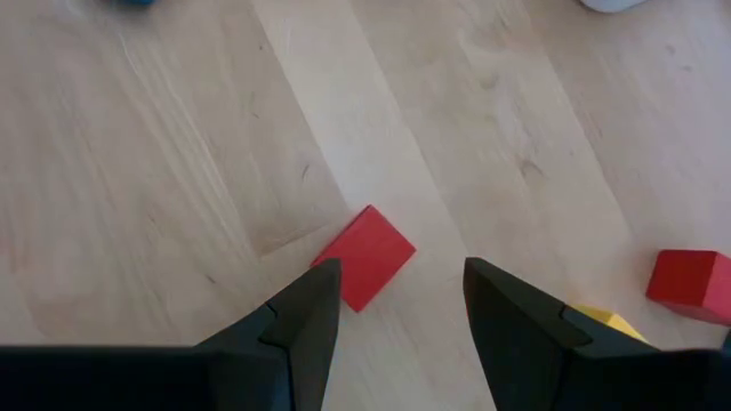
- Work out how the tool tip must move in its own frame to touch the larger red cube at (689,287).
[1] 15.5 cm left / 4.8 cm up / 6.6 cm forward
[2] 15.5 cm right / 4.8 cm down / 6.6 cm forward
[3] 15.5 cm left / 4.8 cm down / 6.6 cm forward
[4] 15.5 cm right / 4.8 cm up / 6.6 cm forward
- 2
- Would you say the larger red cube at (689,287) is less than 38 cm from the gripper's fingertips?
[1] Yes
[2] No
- 1
